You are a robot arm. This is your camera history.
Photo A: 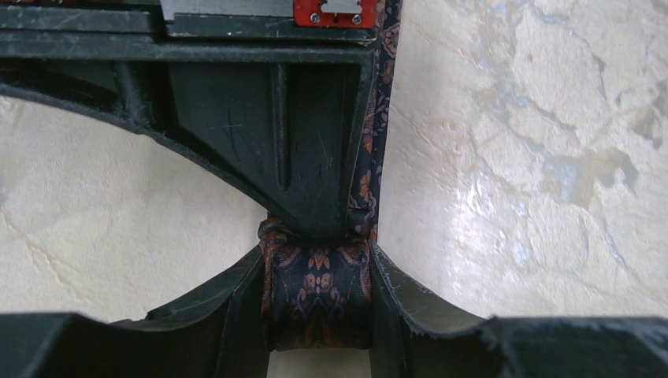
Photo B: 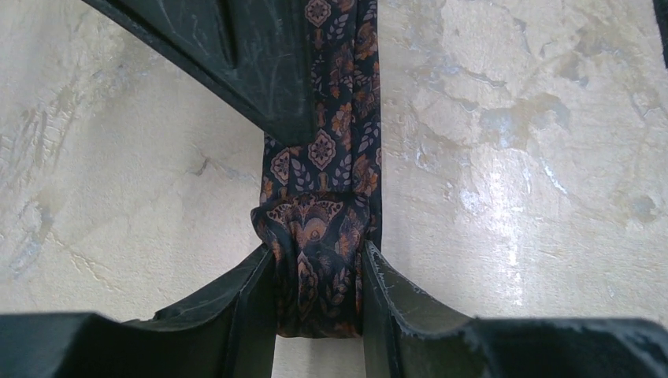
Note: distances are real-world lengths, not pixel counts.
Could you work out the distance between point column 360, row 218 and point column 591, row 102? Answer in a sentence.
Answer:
The distance is about 14.6 centimeters.
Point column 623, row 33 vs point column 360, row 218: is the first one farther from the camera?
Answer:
Yep.
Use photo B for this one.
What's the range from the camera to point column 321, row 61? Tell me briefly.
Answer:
19.7 centimeters, roughly.
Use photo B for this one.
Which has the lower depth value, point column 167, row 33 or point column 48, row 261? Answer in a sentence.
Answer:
Point column 167, row 33 is the nearer one.
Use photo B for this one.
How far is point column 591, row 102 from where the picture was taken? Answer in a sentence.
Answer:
It's roughly 18.1 centimeters from the lens.
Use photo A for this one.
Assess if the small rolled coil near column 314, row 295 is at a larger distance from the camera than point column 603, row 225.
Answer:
Nope.
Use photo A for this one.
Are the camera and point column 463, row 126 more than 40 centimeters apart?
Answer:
Nope.
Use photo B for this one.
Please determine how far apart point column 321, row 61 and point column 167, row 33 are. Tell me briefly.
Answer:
Best guess: 10.9 centimeters.
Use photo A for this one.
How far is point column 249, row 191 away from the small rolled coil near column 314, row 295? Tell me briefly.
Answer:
Close to 4.1 centimeters.
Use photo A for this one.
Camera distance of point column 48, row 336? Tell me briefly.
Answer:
Somewhere near 3.2 centimeters.
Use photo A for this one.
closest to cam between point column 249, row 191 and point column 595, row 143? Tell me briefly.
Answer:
Going with point column 249, row 191.
